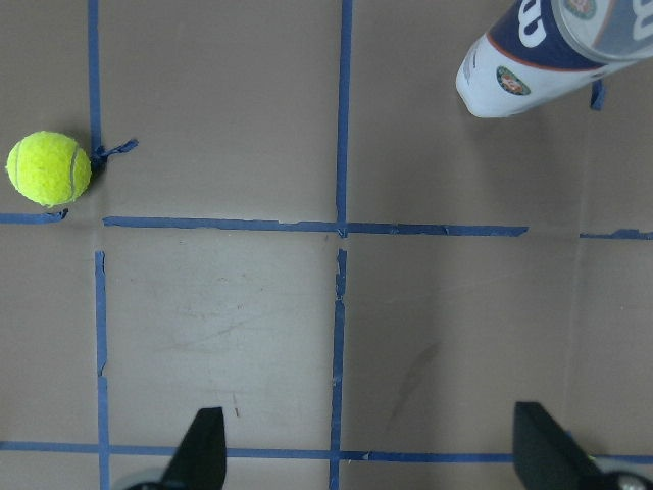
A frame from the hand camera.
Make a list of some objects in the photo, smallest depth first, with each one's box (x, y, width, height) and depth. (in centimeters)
1. white and blue canister: [456, 0, 197, 117], 28.6 cm
2. yellow tennis ball: [6, 132, 86, 75], 40.5 cm

